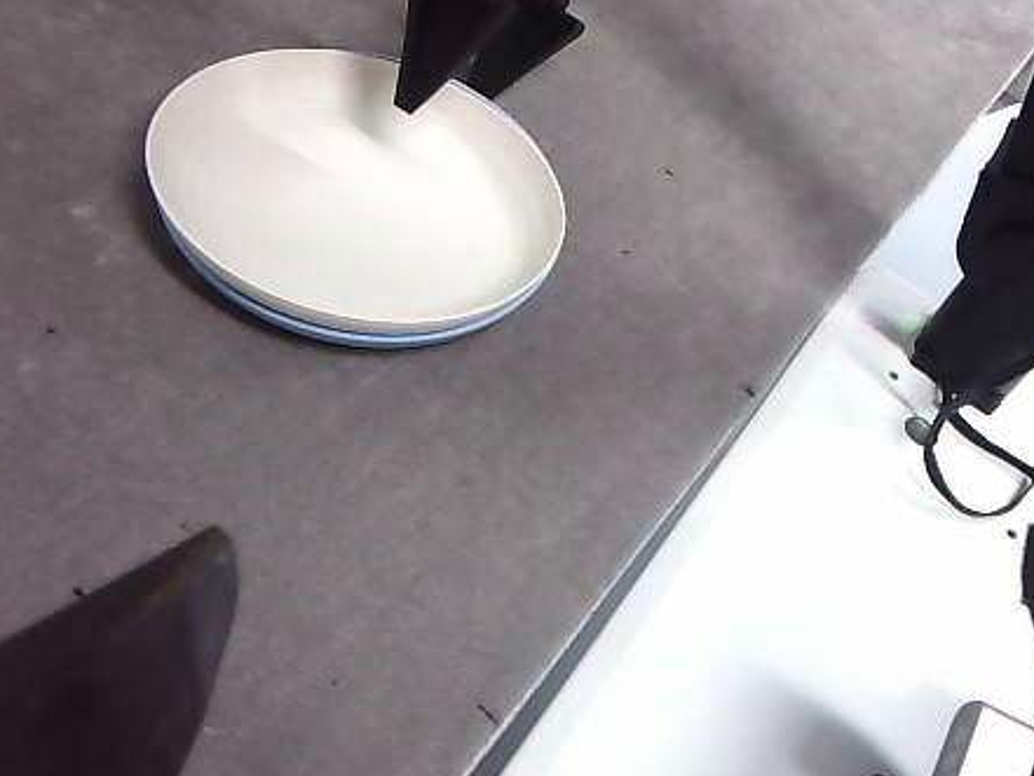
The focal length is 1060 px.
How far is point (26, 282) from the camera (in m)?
0.47
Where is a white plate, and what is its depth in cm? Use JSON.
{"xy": [359, 214], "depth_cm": 54.5}
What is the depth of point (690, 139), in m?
0.69
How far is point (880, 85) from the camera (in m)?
0.81
